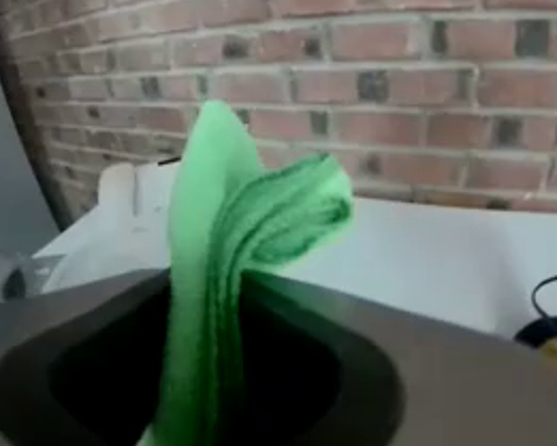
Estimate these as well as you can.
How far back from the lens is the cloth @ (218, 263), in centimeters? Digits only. 11
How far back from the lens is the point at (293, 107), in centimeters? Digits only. 43
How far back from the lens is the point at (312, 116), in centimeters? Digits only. 43
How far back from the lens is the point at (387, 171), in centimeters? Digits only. 46
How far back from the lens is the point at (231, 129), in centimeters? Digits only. 12
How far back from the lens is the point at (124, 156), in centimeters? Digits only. 61
